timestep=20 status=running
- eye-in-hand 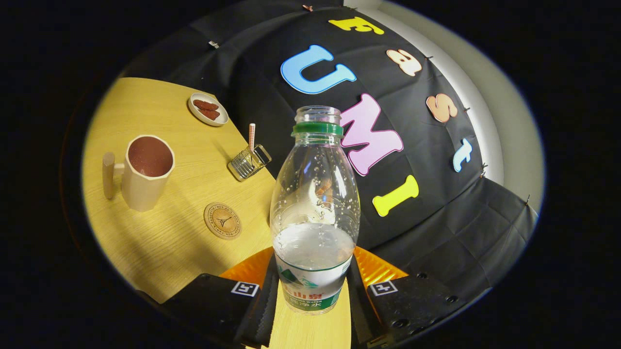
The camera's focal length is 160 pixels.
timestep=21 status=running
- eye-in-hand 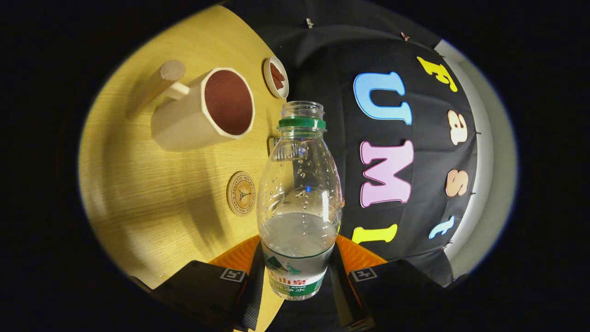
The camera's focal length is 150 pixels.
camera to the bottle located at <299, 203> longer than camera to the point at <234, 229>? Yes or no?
No.

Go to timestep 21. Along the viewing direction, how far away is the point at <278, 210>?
8.8 centimetres.

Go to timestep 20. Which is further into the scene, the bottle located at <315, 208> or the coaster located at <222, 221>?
The coaster.

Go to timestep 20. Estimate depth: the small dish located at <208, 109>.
47.2 centimetres.

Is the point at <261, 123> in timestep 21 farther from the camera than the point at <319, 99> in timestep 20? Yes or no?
No.

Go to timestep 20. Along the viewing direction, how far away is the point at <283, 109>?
62.3 centimetres.

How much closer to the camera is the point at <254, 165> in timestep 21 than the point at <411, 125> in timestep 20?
28.0 centimetres.

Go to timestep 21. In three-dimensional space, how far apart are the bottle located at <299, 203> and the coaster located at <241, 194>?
22.9 centimetres.

